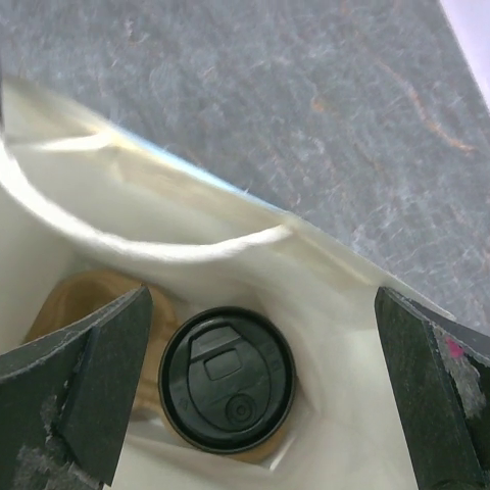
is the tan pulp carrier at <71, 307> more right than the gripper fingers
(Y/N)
N
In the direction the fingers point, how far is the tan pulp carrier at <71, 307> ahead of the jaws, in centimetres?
Approx. 8.8 centimetres
